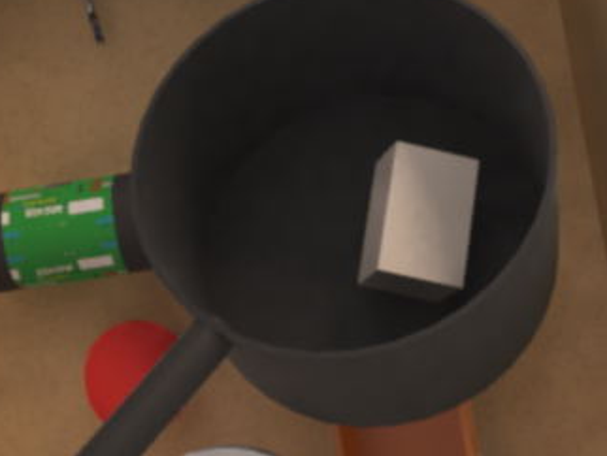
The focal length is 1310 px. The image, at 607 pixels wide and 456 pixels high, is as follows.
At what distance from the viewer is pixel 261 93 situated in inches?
27.93

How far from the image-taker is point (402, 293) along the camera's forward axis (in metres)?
0.676

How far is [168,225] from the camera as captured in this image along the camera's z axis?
66.4 centimetres

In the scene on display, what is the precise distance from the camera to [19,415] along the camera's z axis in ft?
2.547
